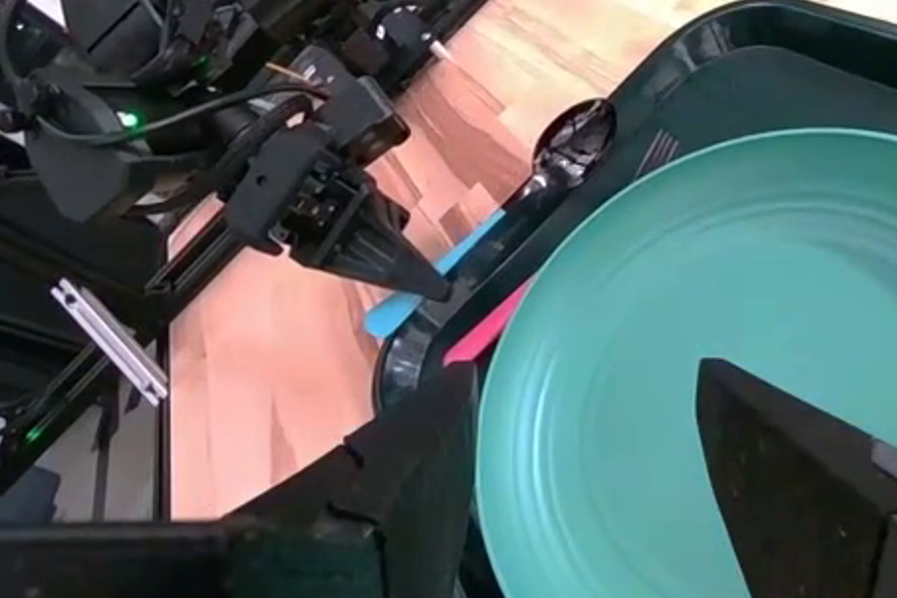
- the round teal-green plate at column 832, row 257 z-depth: 11.5 in.
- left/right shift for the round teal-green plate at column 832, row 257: Right: 4.9 in.
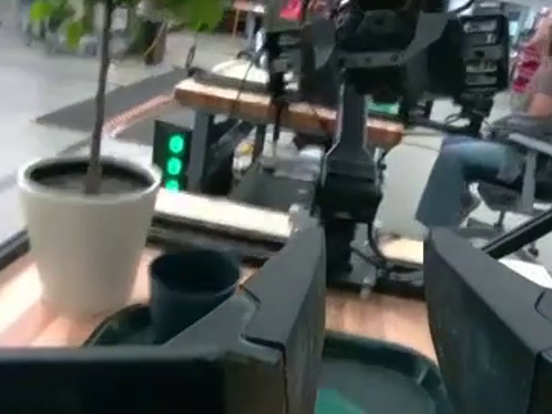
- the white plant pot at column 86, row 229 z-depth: 18.5 in.
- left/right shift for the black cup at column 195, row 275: Left: 5.8 in.
